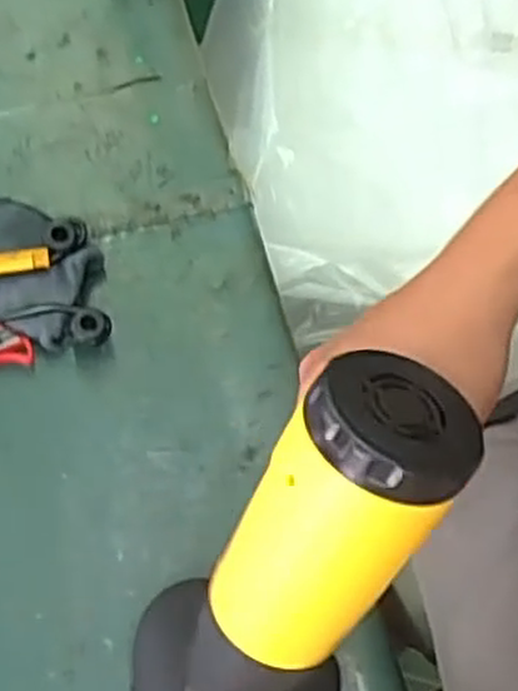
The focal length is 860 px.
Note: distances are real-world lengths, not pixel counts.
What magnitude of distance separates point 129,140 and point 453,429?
59.8 cm

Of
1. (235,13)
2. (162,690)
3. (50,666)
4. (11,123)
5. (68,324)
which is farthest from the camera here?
(235,13)

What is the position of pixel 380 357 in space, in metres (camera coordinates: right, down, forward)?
(0.050, 0.005, 0.366)

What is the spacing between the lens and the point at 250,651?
0.407 meters

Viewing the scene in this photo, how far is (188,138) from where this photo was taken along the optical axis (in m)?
0.868

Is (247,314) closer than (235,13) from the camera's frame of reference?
Yes

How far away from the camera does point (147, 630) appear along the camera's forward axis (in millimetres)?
644

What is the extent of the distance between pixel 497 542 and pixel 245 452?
276 millimetres

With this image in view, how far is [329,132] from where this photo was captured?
0.975 meters

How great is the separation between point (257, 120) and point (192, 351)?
299 mm

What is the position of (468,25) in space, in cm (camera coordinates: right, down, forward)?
(26.2, -40.5, 113.9)

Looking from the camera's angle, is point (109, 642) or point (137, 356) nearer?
point (109, 642)

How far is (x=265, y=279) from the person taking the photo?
2.692ft

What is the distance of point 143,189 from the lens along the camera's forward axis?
0.839 m

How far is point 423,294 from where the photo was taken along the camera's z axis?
40.2 centimetres

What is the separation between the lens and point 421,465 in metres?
0.328

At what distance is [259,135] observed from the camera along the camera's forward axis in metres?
0.937

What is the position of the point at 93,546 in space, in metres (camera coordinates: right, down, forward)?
(-0.142, 0.173, 0.719)

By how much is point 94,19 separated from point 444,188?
41.7 cm

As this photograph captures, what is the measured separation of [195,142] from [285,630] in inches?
22.86

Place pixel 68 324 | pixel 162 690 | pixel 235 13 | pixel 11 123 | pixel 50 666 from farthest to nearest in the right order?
pixel 235 13
pixel 11 123
pixel 68 324
pixel 50 666
pixel 162 690

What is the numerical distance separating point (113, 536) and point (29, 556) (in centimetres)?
7.3
